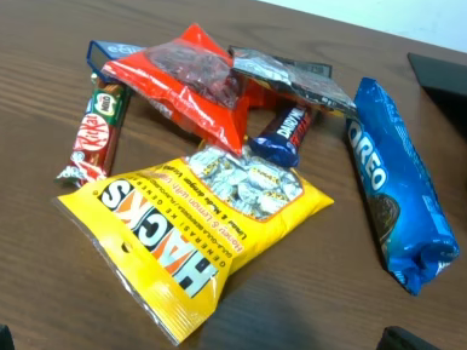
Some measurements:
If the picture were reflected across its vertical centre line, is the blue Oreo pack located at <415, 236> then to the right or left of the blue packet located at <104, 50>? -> left
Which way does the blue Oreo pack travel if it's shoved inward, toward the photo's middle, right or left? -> left
